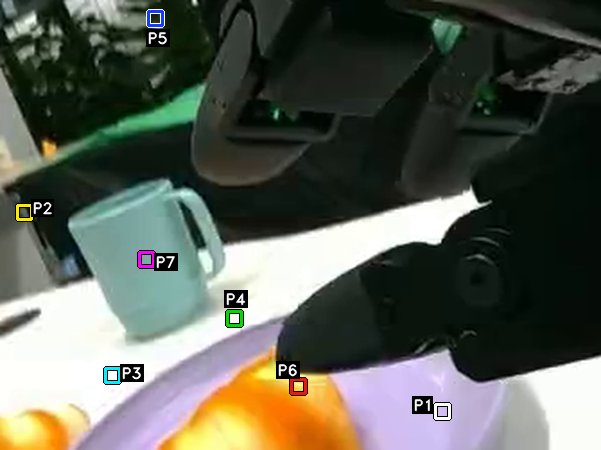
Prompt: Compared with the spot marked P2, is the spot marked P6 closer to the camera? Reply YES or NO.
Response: YES

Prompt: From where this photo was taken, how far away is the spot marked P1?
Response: around 0.275 m

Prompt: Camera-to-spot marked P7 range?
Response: around 0.489 m

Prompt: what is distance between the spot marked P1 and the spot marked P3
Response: around 0.267 m

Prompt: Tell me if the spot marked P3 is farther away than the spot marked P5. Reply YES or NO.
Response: NO

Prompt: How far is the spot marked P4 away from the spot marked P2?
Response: around 0.772 m

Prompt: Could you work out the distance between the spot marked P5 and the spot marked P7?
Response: around 3.956 m

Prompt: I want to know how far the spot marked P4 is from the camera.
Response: around 0.480 m

